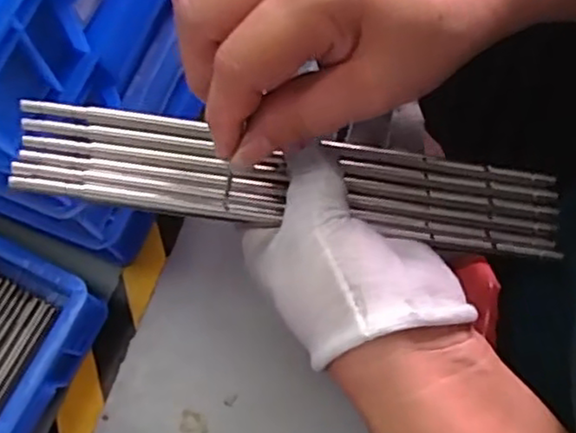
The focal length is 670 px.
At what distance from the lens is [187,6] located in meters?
0.240

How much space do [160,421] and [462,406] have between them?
0.490 metres

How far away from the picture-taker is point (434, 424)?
9.71 inches

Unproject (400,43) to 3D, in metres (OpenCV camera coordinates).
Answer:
(0.039, -0.060, 0.234)

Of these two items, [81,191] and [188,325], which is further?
[188,325]

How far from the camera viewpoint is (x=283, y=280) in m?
0.264

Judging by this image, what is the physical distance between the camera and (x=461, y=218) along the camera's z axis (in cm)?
32.4

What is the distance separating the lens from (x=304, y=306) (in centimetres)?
25.6

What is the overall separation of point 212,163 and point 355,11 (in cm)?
10.4

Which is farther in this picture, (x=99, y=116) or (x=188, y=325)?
(x=188, y=325)

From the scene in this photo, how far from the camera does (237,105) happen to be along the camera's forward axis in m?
0.240

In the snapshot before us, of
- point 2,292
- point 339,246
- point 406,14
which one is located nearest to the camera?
point 406,14

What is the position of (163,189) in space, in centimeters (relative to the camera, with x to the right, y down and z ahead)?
(-5.3, -1.1, 28.5)

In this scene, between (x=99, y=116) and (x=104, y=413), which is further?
(x=104, y=413)

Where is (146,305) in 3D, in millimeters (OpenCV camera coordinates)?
(-152, 96, 717)

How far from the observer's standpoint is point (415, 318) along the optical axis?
9.82 inches

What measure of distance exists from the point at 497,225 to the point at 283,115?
13.4cm

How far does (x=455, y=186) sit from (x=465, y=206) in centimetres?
1.1

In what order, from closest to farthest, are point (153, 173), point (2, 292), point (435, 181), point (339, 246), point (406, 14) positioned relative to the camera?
1. point (406, 14)
2. point (339, 246)
3. point (153, 173)
4. point (435, 181)
5. point (2, 292)

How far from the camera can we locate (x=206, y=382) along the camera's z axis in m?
0.688

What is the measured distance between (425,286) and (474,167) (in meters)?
0.090

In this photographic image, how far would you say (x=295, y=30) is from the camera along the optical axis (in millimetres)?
225

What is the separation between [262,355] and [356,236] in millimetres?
455
